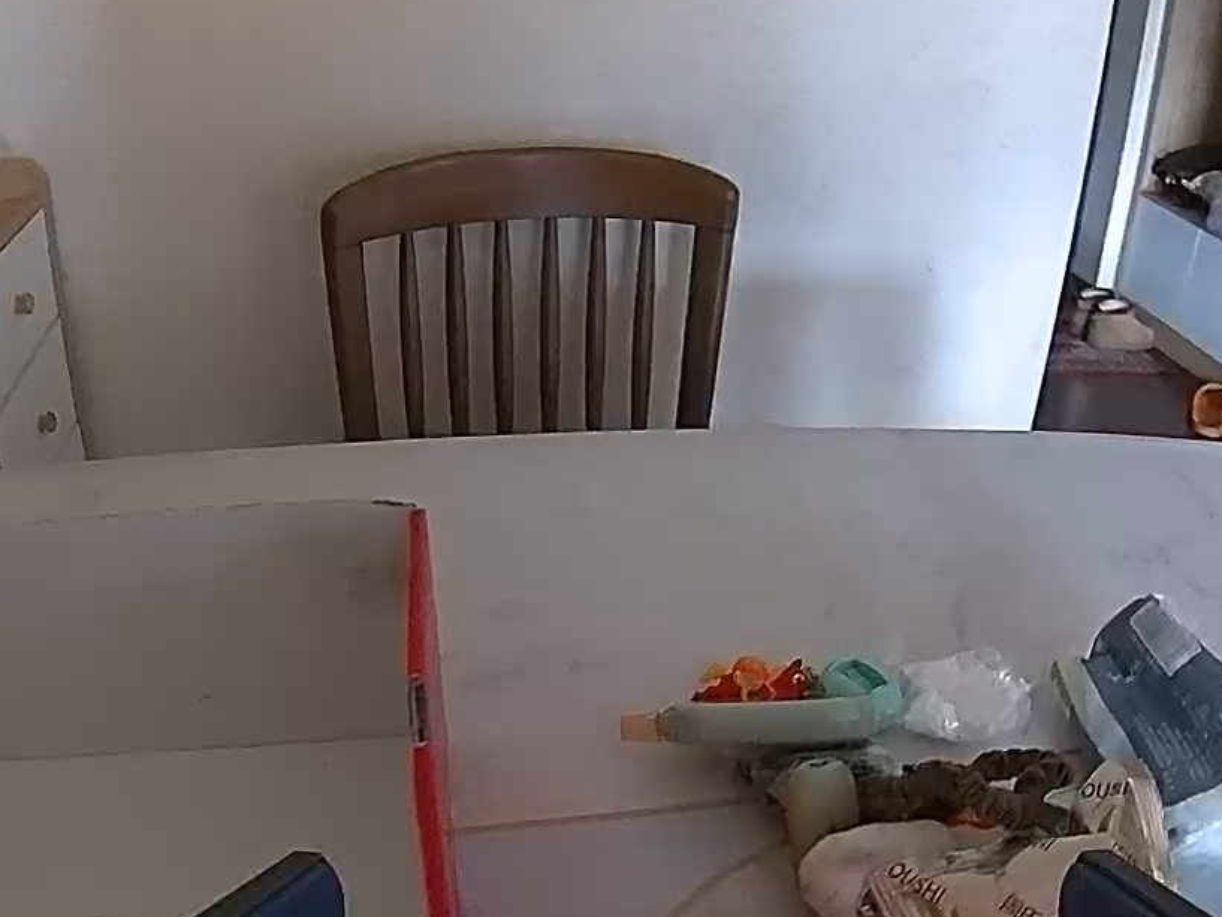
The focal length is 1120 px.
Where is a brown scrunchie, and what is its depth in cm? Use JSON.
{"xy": [978, 778], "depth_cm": 36.5}
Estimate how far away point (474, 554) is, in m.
0.56
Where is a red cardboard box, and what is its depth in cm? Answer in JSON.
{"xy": [433, 795], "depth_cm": 27.8}
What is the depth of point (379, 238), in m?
1.12
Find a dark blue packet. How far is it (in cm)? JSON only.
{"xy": [1173, 714], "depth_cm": 43.3}
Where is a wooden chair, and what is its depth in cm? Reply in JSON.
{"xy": [530, 189], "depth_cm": 113.9}
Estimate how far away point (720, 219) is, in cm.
118.0
